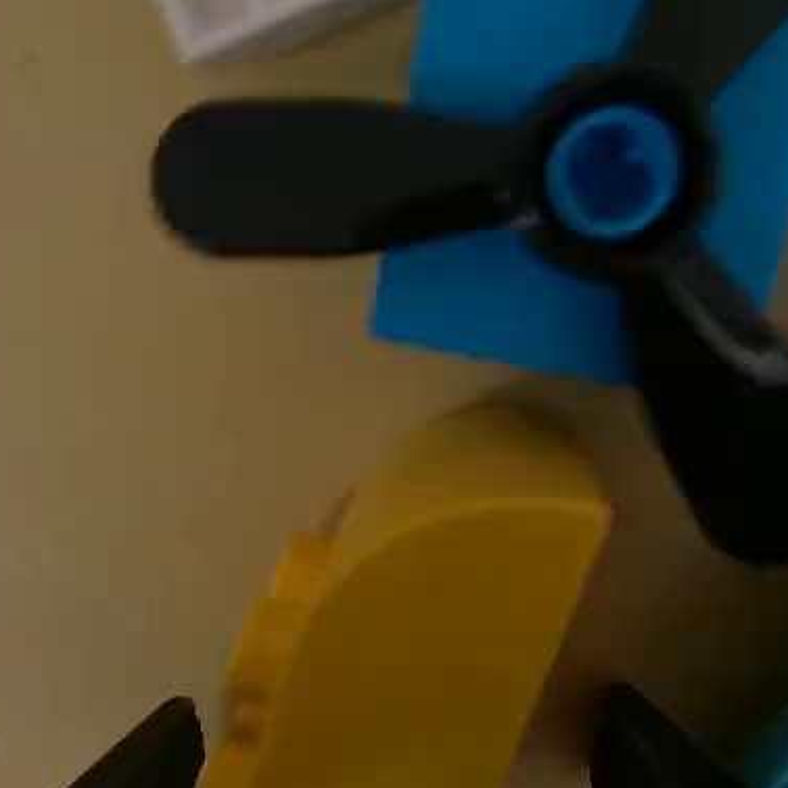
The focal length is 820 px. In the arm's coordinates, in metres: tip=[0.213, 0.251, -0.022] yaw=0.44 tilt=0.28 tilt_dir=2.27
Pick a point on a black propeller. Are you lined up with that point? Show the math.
Black propeller: pixel (615, 170)
Going straight down, the gripper lands at: (398, 734)
Offset right in the picture ~ 0.018 m
Offset up in the picture ~ 0.060 m
Picture right, in the arm's axes = (cos(yaw), sin(yaw)) = (cos(0.44), sin(0.44)) = (0.905, 0.426)
Picture up, in the arm's axes = (-sin(yaw), cos(yaw)) = (-0.426, 0.905)
Move = offset right * picture right + offset up * picture up = 0.018 * (0.905, 0.426) + 0.060 * (-0.426, 0.905) = (-0.009, 0.062) m
New position = tip + move = (0.213, 0.251) + (-0.009, 0.062) = (0.204, 0.313) m
Distance to move = sqrt((-0.009)**2 + 0.062**2) = 0.063 m
Lined up (within 0.02 m)? 0.063 >= 0.02, so no
